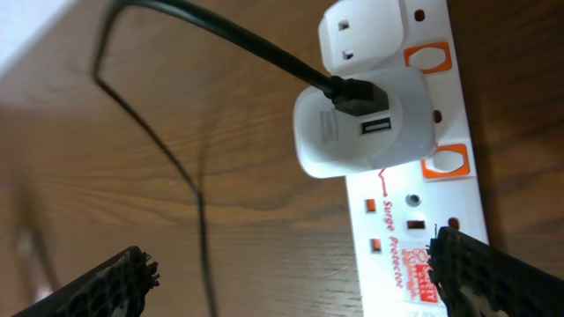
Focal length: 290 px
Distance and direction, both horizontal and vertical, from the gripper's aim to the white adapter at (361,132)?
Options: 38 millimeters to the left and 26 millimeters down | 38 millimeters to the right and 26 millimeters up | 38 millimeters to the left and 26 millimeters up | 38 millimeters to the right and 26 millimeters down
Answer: 38 millimeters to the right and 26 millimeters up
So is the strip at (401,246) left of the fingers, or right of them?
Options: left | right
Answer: right
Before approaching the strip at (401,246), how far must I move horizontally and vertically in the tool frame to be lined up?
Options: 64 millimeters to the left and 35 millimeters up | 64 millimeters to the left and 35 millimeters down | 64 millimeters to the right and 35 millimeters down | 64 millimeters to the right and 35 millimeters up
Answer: 64 millimeters to the right and 35 millimeters down
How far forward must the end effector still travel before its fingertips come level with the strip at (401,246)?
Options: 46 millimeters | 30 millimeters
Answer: 46 millimeters
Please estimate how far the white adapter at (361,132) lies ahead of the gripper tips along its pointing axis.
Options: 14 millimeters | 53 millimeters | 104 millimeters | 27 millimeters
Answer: 53 millimeters
